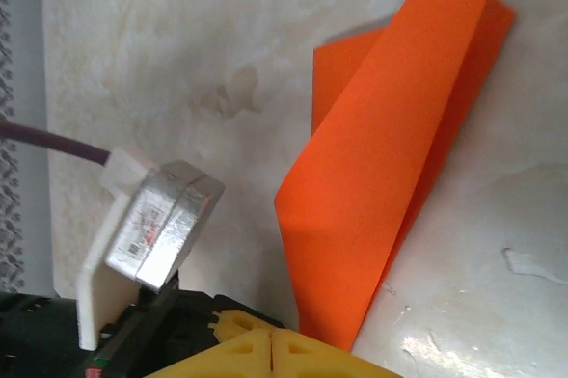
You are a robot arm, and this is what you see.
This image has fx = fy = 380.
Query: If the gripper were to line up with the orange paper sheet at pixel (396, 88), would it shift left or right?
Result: Right.
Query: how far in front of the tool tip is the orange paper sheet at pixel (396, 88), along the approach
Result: About 44 mm.
